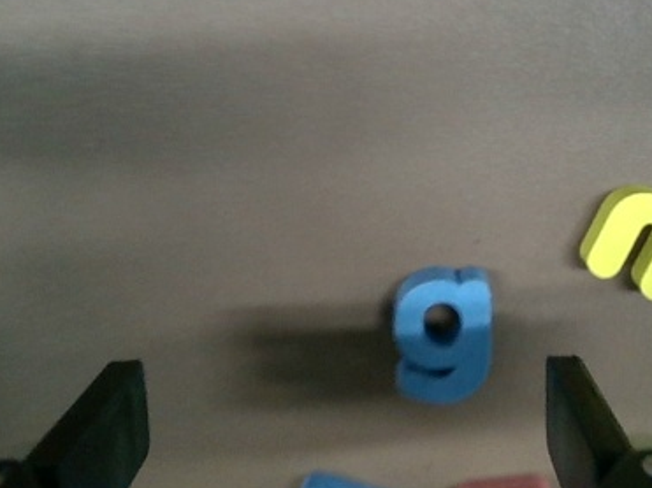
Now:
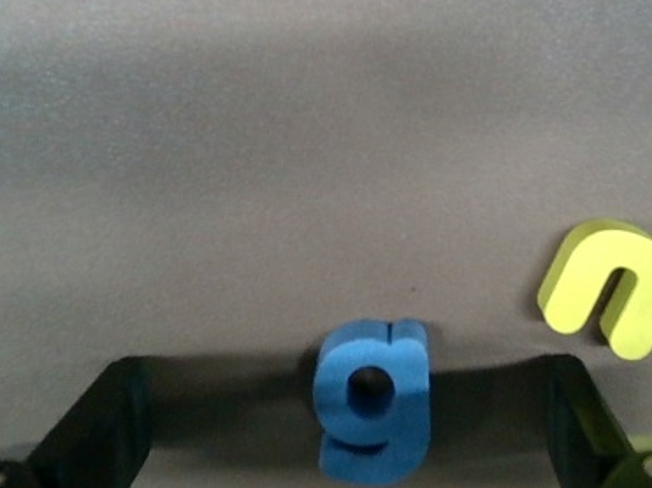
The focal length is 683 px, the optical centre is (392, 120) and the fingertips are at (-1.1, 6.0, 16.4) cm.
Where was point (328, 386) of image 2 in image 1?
[407, 319]
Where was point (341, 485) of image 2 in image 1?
[414, 401]
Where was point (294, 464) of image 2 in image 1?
[367, 385]
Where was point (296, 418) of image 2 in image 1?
[374, 346]
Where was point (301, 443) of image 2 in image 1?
[377, 367]
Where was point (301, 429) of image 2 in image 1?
[378, 355]
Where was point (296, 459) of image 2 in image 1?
[370, 381]
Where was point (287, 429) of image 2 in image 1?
[364, 355]
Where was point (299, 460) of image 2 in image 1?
[374, 382]
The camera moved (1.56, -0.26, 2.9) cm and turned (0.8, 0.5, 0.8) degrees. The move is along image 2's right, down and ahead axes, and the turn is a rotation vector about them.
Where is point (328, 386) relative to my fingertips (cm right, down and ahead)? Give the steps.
Same point in image 1: (407, 319)
Lens distortion: small
With the camera's turn undone = (407, 319) rotated by (-0.8, -0.5, -0.8) degrees = (404, 329)
Parallax in x = 404 - 328 = 76 px
Pixels from centre = 404 - 392 = 12 px
Depth = (focal length * move right - pixels from centre * move ahead) / parallax = (683 * 1.56 - 12 * 2.9) / 76 = (1065.48 - 34.8) / 76 = 1030.68 / 76 = 13.6 cm
Right of the camera = (x - centre x) * depth / focal length = (328 - 392) * 13.6 / 683 = -1.3 cm
Down from the camera = (y - centre y) * depth / focal length = (386 - 120) * 13.6 / 683 = 5.3 cm
Offset = (right, down, depth) - fingertips = (-1.3, 5.3, 13.6) - (-1.1, 6.0, 16.4) = (-0.2, -0.7, -2.8) cm
Would closing now pinch that exact spot? maybe
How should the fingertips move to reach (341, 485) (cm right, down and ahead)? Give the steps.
Same point in image 1: (414, 401)
Lens distortion: small
With the camera's turn undone = (414, 401) rotated by (-0.8, -0.5, -0.8) degrees = (412, 412)
Parallax in y = 412 - 485 = -73 px
Pixels from centre = 412 - 120 = 292 px
Depth = (focal length * move down - pixels from centre * move ahead) / parallax = (683 * (-0.26) - 292 * 2.9) / (-73) = (-177.58 - 846.8) / (-73) = -1024.38 / (-73) = 14.0 cm
Right of the camera = (x - centre x) * depth / focal length = (341 - 392) * 14.0 / 683 = -1.0 cm
Down from the camera = (y - centre y) * depth / focal length = (485 - 120) * 14.0 / 683 = 7.5 cm
Offset = (right, down, depth) - fingertips = (-1.0, 7.5, 14.0) - (-1.1, 6.0, 16.4) = (0.1, 1.5, -2.4) cm
Would closing now pinch that exact spot? maybe
